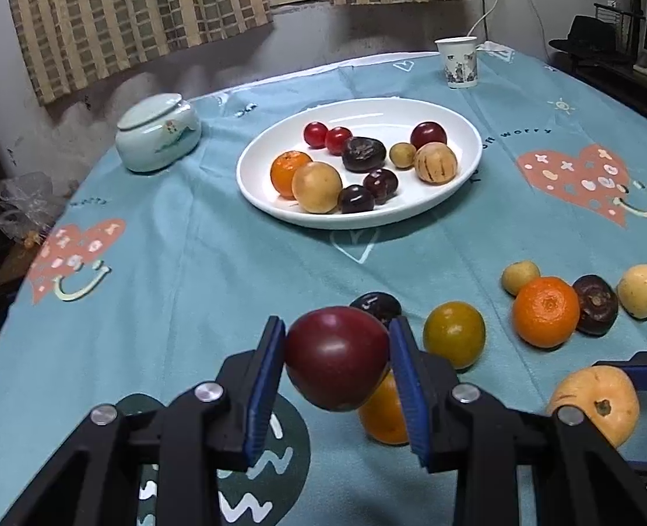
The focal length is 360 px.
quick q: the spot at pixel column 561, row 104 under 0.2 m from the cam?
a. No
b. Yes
a

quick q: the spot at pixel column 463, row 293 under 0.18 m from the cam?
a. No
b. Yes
a

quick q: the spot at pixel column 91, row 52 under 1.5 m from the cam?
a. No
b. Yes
b

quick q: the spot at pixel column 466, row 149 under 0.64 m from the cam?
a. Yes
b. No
a

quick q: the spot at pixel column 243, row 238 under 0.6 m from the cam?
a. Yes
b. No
a

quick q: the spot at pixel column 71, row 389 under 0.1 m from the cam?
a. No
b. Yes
a

